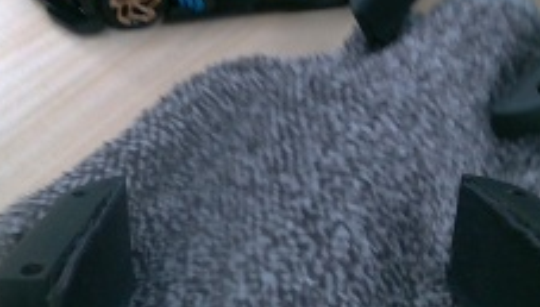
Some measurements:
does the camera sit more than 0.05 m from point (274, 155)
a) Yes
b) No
a) Yes
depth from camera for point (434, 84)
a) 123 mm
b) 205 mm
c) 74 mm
a) 123 mm
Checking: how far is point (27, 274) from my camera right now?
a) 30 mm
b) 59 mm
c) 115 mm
b) 59 mm
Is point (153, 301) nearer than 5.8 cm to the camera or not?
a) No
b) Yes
a) No
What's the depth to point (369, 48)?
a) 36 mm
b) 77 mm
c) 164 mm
c) 164 mm
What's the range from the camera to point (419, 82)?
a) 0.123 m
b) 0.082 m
a) 0.123 m
